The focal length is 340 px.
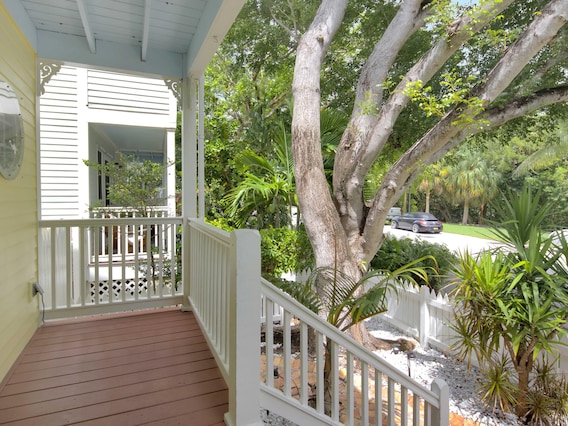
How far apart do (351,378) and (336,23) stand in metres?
4.64

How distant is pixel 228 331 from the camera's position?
187 cm

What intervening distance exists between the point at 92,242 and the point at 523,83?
23.9 feet

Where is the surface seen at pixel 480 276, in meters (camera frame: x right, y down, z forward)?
(1.74, 0.56, 3.05)

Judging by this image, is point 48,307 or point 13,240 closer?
point 13,240

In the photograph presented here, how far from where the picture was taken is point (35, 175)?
2.95 meters

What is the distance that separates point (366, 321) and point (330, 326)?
392cm

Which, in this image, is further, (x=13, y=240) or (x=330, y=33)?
(x=330, y=33)

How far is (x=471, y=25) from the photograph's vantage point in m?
3.86

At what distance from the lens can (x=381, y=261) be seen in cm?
632

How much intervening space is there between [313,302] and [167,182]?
506 cm

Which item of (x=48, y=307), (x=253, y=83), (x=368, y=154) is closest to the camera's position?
(x=48, y=307)

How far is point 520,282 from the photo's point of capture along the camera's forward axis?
9.53 feet

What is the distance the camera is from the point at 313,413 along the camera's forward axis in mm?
1906

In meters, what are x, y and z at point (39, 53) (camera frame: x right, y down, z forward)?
(-2.12, -1.38, 2.94)

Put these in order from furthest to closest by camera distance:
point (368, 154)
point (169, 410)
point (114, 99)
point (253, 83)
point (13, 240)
point (253, 83) → point (114, 99) → point (368, 154) → point (13, 240) → point (169, 410)

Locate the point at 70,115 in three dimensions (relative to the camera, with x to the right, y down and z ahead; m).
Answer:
(-3.78, -1.73, 6.01)

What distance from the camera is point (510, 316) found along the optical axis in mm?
2788

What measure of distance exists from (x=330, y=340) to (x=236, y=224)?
4472mm

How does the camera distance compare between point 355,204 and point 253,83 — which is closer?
point 355,204

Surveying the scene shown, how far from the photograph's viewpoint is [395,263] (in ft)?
20.2

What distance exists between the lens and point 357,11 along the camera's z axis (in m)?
6.25

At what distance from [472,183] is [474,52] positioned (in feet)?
68.5
